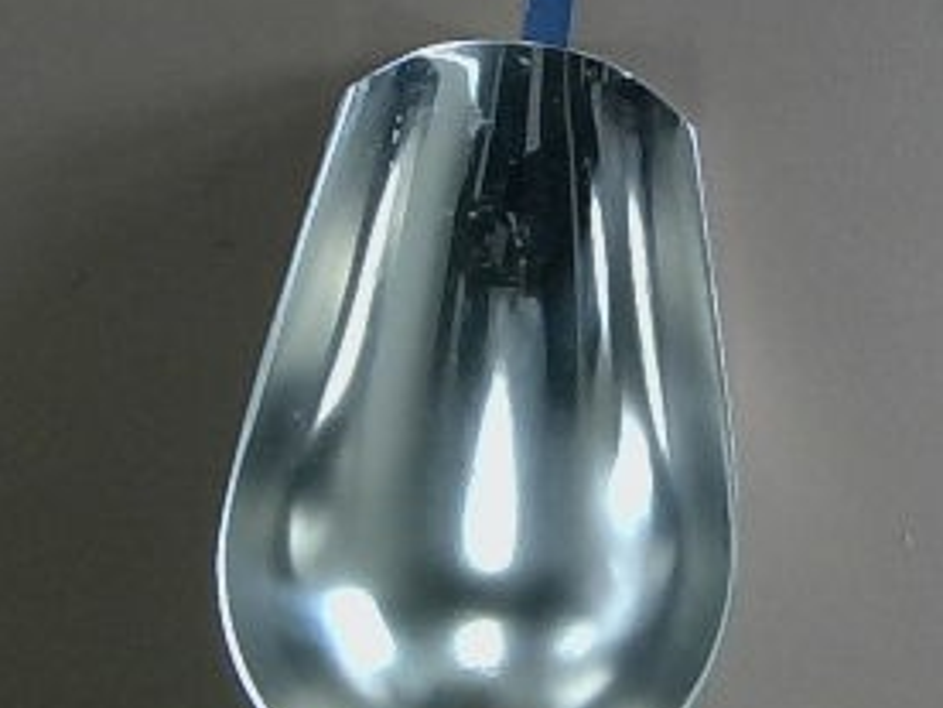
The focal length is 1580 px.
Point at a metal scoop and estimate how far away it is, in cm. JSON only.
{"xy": [476, 436], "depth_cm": 31.1}
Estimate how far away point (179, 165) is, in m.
0.333
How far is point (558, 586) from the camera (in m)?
0.309
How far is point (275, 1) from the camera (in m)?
0.331
